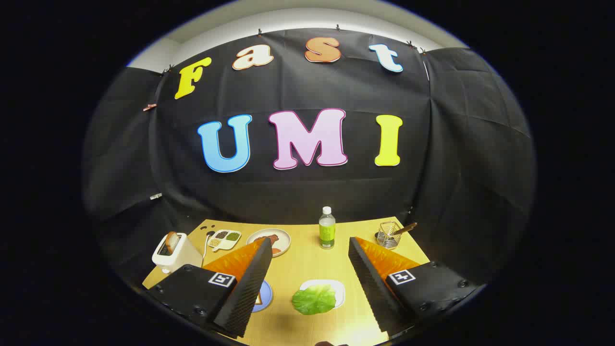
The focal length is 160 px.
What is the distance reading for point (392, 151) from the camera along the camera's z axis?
2.582ft

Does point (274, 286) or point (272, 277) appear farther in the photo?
point (272, 277)

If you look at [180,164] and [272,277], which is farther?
[180,164]

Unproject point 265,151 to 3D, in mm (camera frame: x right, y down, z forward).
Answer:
(-222, -154, 727)

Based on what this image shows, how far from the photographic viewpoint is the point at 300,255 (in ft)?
1.818

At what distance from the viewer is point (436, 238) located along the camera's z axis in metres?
0.688

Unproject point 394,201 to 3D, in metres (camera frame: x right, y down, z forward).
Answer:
(0.506, 0.156, 0.869)

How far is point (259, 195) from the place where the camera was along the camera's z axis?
0.794 meters

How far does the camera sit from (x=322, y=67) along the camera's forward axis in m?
0.646

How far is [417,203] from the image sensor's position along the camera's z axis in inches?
35.42

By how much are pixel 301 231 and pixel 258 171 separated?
39.9cm

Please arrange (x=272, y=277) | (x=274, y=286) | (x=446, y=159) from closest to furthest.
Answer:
(x=274, y=286) < (x=272, y=277) < (x=446, y=159)

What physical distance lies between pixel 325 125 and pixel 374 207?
58.5 centimetres

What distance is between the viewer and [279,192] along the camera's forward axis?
2.593 ft

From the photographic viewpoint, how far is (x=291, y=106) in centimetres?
67.9

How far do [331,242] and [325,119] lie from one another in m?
0.627

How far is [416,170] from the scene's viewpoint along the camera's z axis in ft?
2.756

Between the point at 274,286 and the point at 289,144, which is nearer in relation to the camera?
the point at 274,286

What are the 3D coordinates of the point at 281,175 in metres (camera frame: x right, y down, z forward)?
(-0.149, -0.024, 0.767)

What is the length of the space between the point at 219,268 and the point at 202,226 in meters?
0.909

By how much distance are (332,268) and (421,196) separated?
811mm

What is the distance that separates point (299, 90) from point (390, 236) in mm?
847

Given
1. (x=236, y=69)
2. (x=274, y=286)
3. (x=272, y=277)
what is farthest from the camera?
(x=236, y=69)
